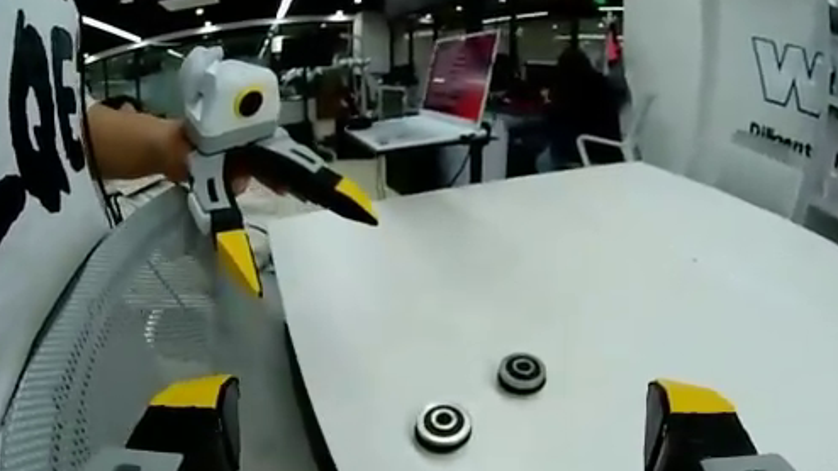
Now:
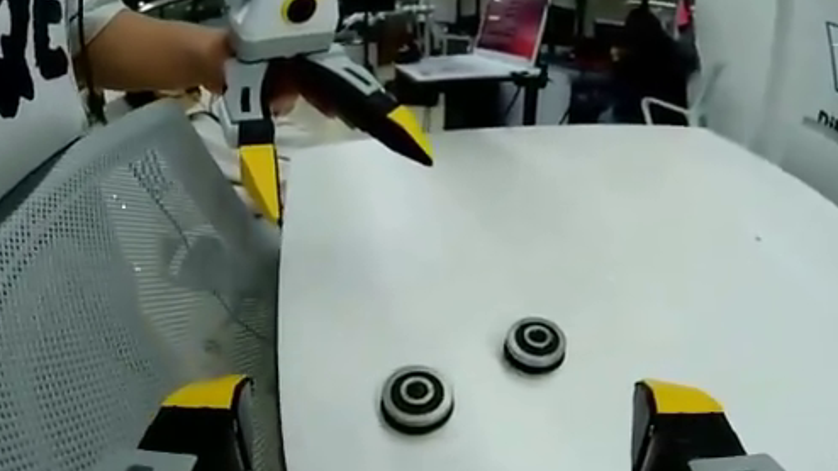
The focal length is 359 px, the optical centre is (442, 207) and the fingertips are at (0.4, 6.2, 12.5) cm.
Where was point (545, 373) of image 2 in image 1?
[533, 394]
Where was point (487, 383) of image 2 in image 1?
[490, 407]
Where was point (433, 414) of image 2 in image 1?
[458, 435]
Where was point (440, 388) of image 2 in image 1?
[460, 415]
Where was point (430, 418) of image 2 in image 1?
[456, 439]
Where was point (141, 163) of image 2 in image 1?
[160, 255]
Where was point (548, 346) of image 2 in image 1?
[533, 373]
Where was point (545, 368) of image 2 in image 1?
[533, 389]
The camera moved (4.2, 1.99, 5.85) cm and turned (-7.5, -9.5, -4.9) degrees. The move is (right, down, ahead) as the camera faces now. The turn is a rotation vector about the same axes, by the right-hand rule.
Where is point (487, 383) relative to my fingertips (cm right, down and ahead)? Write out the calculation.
In image 1: (490, 407)
Lens distortion: noticeable, but triangulation still works here
Without the rotation = (490, 407) rotated by (7.5, 9.5, 4.9) degrees = (532, 360)
Shift in x = 532 - 487 = 45 px
Pixels from centre = 532 - 442 = 90 px
Depth = (focal length * move right - pixels from centre * move ahead) / shift = (359 * 4.2 - 90 * 5.85) / 45 = (1507.8 - 526.5) / 45 = 981.3 / 45 = 21.8 cm
Right of the camera ~ 3.0 cm
Down from the camera ~ 11.8 cm
Offset = (right, down, depth) - fingertips = (3.0, 11.8, 21.8) - (0.4, 6.2, 12.5) = (2.6, 5.6, 9.3) cm
Is that point where the fingertips would close? no
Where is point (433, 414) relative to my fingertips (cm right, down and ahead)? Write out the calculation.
In image 1: (458, 435)
Lens distortion: noticeable, but triangulation still works here
Without the rotation = (458, 435) rotated by (7.5, 9.5, 4.9) degrees = (499, 380)
Shift in x = 499 - 433 = 66 px
Pixels from centre = 499 - 442 = 57 px
Depth = (focal length * move right - pixels from centre * move ahead) / shift = (359 * 4.2 - 57 * 5.85) / 66 = (1507.8 - 333.45) / 66 = 1174.35 / 66 = 17.8 cm
Right of the camera ~ -0.5 cm
Down from the camera ~ 11.6 cm
Offset = (right, down, depth) - fingertips = (-0.5, 11.6, 17.8) - (0.4, 6.2, 12.5) = (-0.9, 5.4, 5.3) cm
Is that point where the fingertips would close? no
